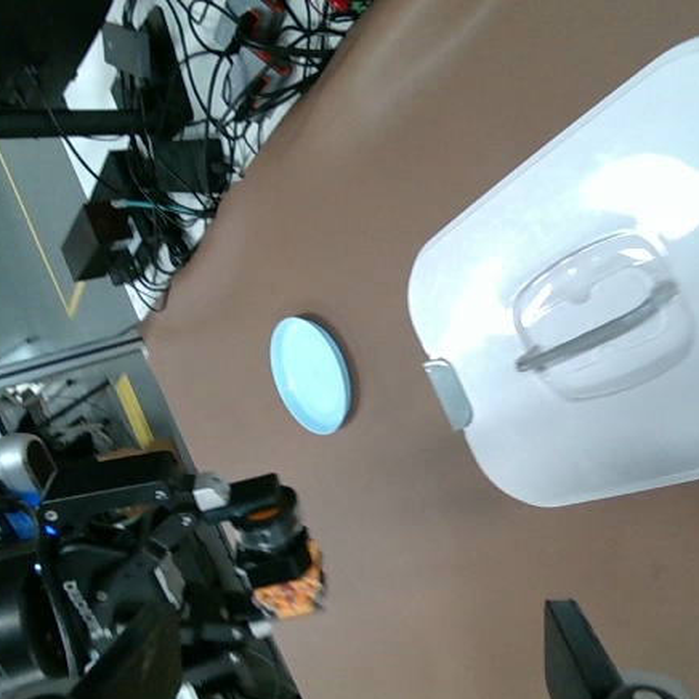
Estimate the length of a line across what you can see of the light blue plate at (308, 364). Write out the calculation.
True size ≈ 18.4 cm
Edges: (283, 320), (337, 427)
Size in pixels = sqrt((337 - 283)^2 + (427 - 320)^2) = 120 px
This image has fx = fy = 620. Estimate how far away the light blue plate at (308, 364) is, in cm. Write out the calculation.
Depth = focal length * true size / size in pixels = 620 * 18.4 / 120 = 95.1 cm
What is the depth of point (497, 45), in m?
0.57
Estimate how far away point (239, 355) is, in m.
1.11
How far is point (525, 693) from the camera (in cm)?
83.1
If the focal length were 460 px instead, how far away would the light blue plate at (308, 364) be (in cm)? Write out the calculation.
Depth = focal length * true size / size in pixels = 460 * 18.4 / 120 = 70.5 cm
